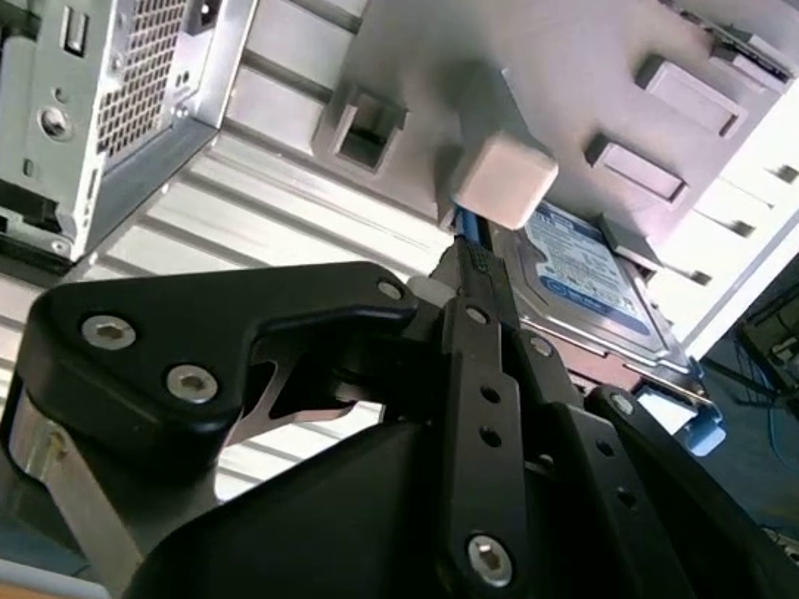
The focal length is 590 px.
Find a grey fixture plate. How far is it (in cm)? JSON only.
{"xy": [572, 37], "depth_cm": 29.7}
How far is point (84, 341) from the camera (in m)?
0.07
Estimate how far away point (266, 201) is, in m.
0.35
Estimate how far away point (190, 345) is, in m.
0.08
